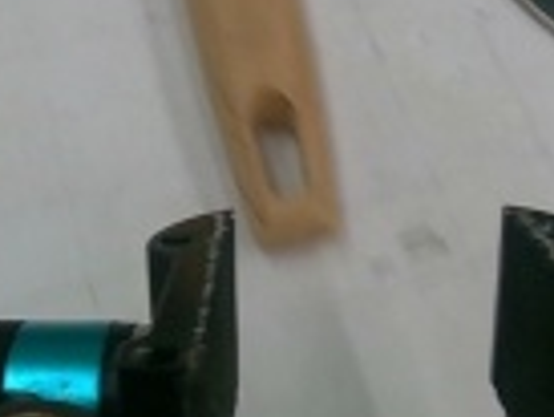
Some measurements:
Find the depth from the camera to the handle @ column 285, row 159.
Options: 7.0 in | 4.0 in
7.0 in

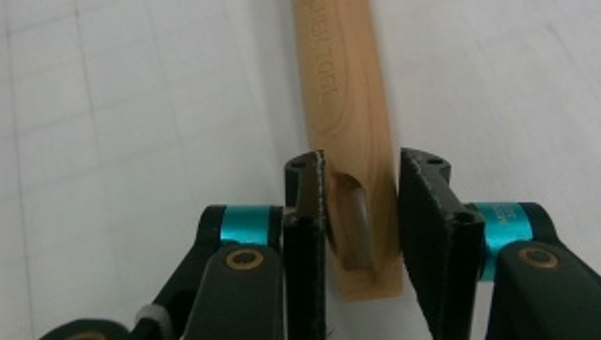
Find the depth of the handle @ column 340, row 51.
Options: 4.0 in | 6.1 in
4.0 in

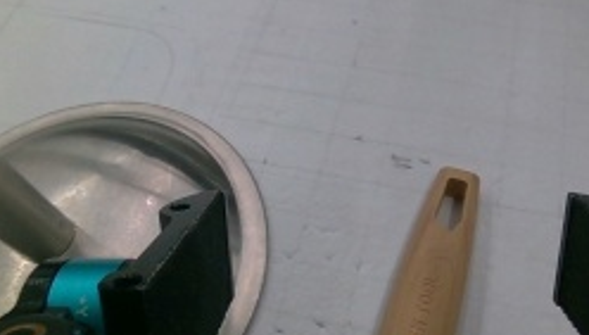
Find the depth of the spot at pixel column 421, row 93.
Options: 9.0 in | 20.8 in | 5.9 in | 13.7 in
9.0 in

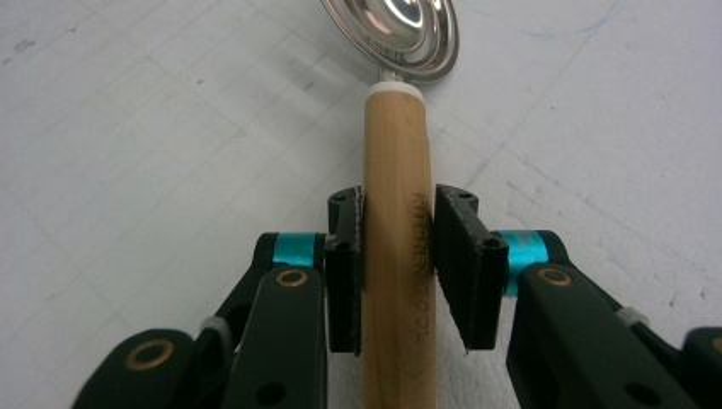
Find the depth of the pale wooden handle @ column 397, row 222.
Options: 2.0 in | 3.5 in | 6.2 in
3.5 in

